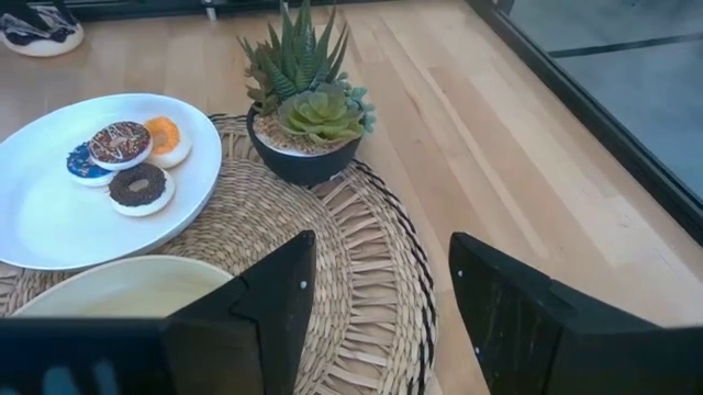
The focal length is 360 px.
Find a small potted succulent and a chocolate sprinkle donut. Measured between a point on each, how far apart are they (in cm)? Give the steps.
Small potted succulent: pixel (311, 119), depth ≈ 28.4 cm
Chocolate sprinkle donut: pixel (130, 198), depth ≈ 29.2 cm
Gap across the image ≈ 16.3 cm
Depth gap = 29.2 - 28.4 = 0.8 cm
Straight-line distance = √(gap across the image² + depth gap²) = √(16.3² + 0.8²) = 16.3 cm
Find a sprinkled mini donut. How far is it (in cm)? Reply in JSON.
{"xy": [121, 144], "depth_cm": 29.8}
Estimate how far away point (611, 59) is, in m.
2.034
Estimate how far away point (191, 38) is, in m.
0.492
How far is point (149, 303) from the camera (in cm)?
25.7
